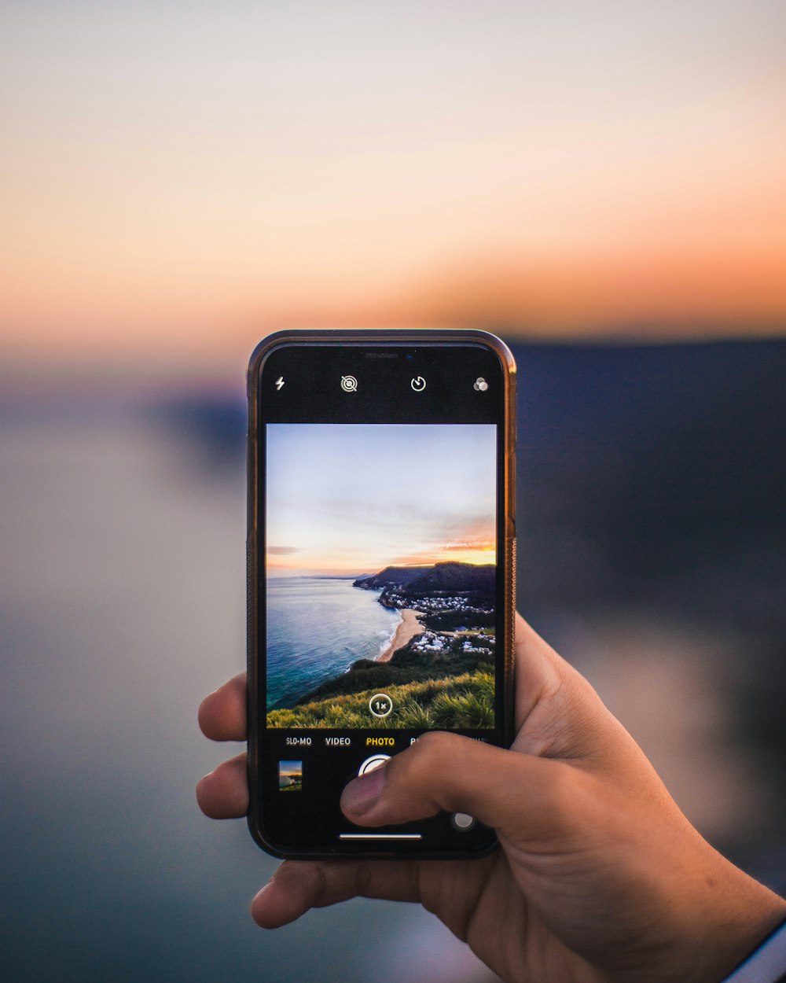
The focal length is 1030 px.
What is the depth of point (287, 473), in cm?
28.6
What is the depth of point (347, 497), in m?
0.284
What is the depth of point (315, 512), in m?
0.285
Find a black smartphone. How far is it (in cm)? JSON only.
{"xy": [373, 573], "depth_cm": 28.2}
